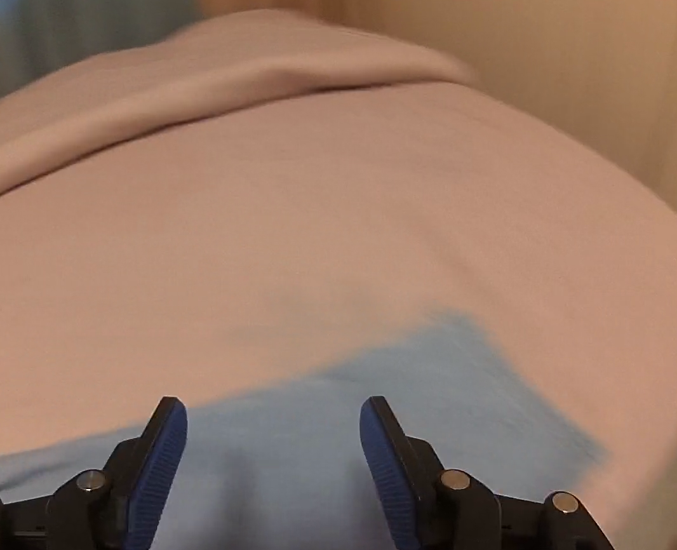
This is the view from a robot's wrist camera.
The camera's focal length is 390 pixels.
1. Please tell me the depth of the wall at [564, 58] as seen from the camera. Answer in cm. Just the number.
80.4
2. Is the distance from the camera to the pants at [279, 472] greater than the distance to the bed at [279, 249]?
nope
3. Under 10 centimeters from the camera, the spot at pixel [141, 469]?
yep
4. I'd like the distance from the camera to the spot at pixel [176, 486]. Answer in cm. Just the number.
16.6
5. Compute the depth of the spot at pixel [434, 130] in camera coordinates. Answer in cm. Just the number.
51.2
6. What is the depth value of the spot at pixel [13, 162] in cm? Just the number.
45.0
